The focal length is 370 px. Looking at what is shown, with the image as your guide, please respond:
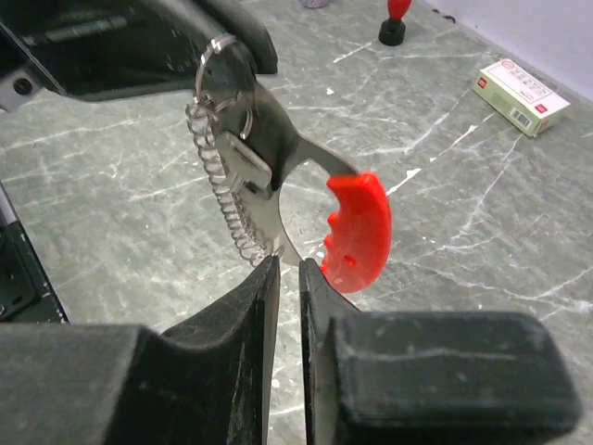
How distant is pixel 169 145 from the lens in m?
0.491

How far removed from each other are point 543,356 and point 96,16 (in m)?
0.139

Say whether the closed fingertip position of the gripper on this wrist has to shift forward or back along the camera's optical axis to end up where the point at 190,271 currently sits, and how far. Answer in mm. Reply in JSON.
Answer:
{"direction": "forward", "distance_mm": 255}

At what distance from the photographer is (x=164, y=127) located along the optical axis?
506mm

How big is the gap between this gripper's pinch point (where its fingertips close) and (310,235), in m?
0.275

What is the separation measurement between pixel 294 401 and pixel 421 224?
0.781ft

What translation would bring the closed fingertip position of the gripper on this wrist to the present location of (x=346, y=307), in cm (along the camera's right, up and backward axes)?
(1.4, -0.5, 5.7)

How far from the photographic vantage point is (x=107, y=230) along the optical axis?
0.430 m

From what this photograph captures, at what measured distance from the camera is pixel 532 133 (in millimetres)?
477

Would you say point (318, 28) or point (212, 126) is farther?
point (318, 28)

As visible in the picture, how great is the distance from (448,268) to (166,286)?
0.311 meters

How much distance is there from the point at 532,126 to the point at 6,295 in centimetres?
65.3

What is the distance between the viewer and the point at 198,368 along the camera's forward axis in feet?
0.152

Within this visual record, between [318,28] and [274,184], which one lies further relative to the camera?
[318,28]

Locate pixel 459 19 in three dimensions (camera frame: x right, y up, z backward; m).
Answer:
(0.272, 0.351, -0.631)

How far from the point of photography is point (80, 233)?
0.428 meters

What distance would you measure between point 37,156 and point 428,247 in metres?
0.519

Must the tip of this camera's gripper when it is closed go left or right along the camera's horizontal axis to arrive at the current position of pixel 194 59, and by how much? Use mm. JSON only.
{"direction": "left", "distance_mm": 30}

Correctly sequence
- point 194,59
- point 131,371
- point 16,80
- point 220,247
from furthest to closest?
point 220,247, point 16,80, point 194,59, point 131,371

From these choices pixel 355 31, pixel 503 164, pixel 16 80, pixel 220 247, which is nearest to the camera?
pixel 16 80

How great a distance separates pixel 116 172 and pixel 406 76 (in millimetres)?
435

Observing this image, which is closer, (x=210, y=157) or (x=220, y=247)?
(x=210, y=157)

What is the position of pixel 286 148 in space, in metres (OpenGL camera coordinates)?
(-0.006, 0.025, -0.131)

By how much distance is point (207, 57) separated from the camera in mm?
102

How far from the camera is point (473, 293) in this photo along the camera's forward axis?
1.274 feet

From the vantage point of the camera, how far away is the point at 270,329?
4.38 inches

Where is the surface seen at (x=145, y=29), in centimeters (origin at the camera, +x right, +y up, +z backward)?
(-4.7, 5.7, -10.8)
